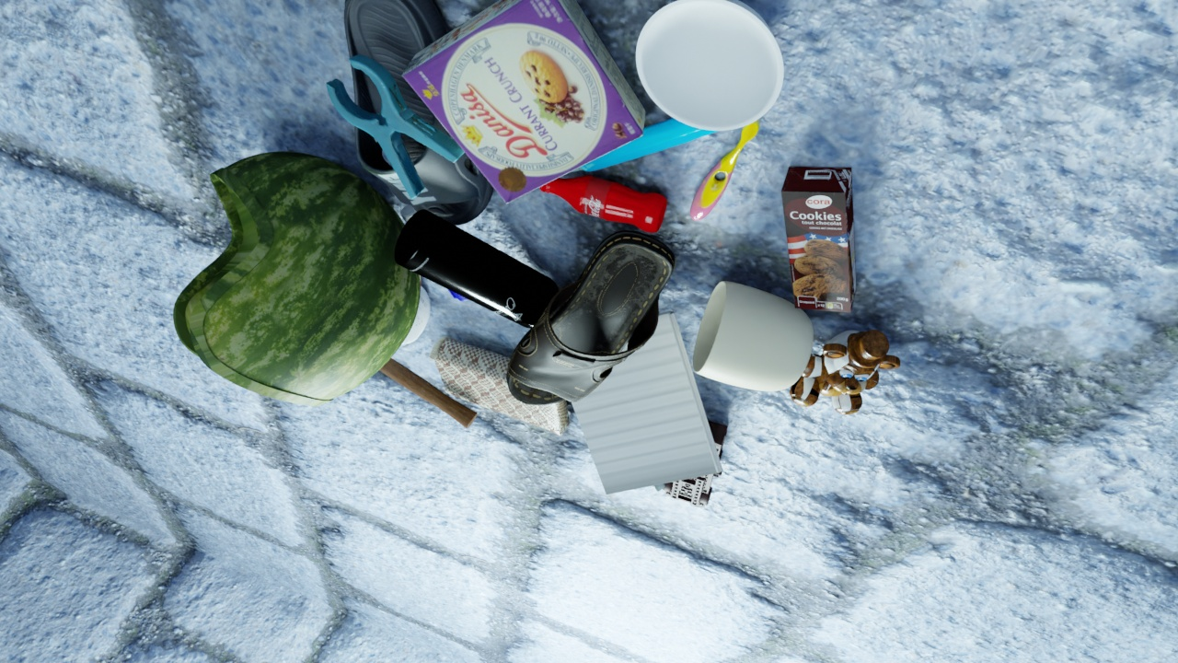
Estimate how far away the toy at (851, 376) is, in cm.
83.0
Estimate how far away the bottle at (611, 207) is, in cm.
78.8
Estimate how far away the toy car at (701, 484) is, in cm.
105.9
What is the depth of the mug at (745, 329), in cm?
83.0
